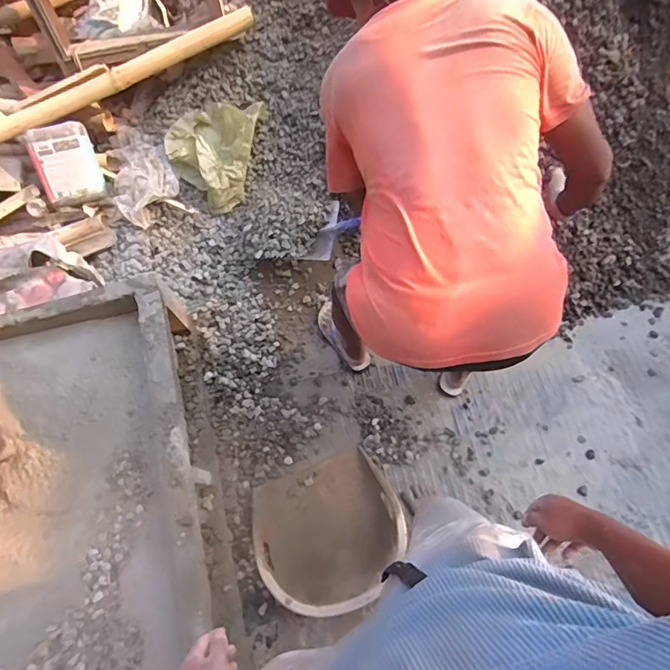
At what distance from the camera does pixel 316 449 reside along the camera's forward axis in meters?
1.461

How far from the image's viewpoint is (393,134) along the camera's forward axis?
0.762 meters

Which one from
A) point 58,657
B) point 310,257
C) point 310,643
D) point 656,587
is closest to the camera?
point 656,587

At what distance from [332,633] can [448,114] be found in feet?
4.432

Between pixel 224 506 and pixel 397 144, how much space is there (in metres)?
1.078

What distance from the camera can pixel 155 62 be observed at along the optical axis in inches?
55.00

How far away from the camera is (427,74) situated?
0.720 metres

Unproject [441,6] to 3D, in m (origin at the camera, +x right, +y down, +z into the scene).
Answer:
(0.170, -0.525, 0.741)

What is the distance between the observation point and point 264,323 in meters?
1.614

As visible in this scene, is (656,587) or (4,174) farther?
(4,174)

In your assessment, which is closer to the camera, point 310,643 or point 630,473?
point 310,643

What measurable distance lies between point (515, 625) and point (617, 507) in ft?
4.237

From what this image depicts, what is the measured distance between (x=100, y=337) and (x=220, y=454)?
478 mm

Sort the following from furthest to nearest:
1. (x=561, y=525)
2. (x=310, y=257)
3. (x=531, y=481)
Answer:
1. (x=310, y=257)
2. (x=531, y=481)
3. (x=561, y=525)

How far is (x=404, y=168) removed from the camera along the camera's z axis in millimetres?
754

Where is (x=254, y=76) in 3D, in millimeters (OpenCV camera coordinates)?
(-280, -902, 1623)

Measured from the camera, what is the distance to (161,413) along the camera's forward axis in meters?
1.114

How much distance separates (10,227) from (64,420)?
0.772 m

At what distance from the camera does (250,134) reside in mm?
1566

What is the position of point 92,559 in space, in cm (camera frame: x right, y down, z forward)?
(-56.9, 52.5, 108.8)

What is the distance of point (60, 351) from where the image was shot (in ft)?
4.216

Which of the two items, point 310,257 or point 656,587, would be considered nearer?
point 656,587

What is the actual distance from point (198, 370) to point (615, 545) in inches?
46.01
